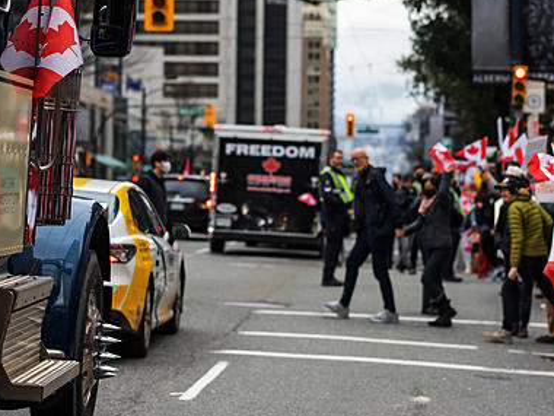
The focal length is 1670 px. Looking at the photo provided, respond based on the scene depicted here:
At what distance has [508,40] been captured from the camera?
33462mm

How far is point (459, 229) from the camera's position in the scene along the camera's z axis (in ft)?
108

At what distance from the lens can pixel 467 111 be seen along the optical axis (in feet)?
149

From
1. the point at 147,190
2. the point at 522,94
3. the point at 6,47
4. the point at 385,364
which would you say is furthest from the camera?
the point at 522,94

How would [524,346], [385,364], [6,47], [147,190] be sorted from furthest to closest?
[147,190]
[524,346]
[385,364]
[6,47]

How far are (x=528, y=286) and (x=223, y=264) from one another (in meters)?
13.1

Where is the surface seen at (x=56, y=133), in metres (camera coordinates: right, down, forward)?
(-1.13, -0.38, 8.51)

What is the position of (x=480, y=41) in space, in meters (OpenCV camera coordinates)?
(4.06, -3.32, 33.32)

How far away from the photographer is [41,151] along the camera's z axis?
26.5ft

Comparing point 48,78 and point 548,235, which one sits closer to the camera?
point 48,78

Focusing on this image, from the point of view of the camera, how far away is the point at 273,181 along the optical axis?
1395 inches

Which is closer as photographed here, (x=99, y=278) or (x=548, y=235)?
(x=99, y=278)

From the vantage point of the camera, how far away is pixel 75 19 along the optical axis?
26.5ft

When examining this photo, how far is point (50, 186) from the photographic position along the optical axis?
8568 mm

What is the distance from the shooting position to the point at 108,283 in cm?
1110

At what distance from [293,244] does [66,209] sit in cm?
2641

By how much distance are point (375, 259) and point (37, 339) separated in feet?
40.7

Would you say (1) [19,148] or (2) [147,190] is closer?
(1) [19,148]

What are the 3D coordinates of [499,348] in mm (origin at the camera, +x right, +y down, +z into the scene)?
(2331, 1464, 17715)

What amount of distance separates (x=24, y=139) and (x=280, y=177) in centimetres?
2794

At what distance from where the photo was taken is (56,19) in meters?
7.84

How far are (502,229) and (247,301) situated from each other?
3.61 metres

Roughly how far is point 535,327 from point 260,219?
49.4 ft
